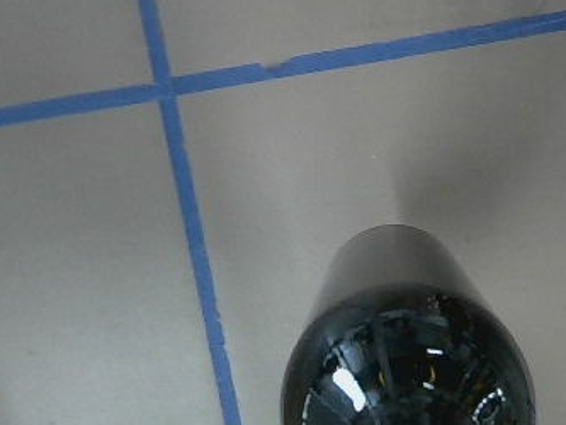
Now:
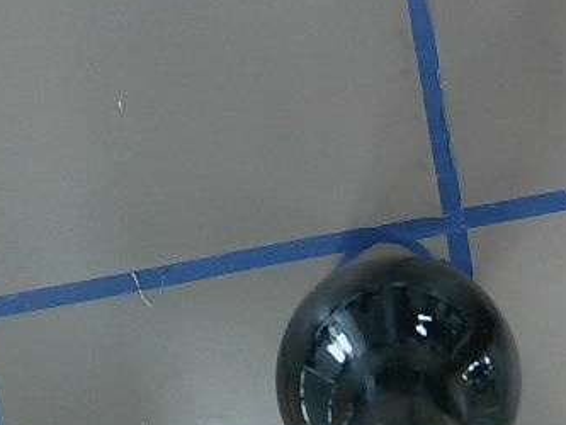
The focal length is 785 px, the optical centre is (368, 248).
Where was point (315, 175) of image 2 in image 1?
[43, 46]
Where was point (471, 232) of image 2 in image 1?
[179, 98]
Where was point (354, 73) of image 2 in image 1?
out of view
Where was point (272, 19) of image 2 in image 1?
out of view
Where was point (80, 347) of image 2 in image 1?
out of view
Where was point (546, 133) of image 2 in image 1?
[242, 11]
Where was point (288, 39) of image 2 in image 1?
out of view
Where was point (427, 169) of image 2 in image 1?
[140, 41]
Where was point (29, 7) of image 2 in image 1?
out of view
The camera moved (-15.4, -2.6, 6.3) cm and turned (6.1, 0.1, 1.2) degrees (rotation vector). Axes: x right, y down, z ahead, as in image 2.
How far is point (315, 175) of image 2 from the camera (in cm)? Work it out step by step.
In image 1: (43, 46)
Lens distortion: small
Corrected for the turn = (43, 46) rotated by (-6.1, -0.1, -1.2) degrees = (45, 140)
Shift in x = 45 - 315 = -270 px
Pixels from centre = 45 - 368 = -323 px
Depth = (focal length * move right - pixels from centre * move ahead) / shift = (785 * (-15.4) - (-323) * 6.3) / (-270) = (-12089 - (-2034.9)) / (-270) = -10054.1 / (-270) = 37.2 cm
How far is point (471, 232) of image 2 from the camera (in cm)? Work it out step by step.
In image 1: (179, 98)
Lens distortion: small
Corrected for the turn = (179, 98) rotated by (-6.1, -0.1, -1.2) degrees = (178, 187)
Shift in x = 178 - 471 = -293 px
Pixels from centre = 178 - 368 = -190 px
Depth = (focal length * move right - pixels from centre * move ahead) / shift = (785 * (-15.4) - (-190) * 6.3) / (-293) = (-12089 - (-1197)) / (-293) = -10892 / (-293) = 37.2 cm
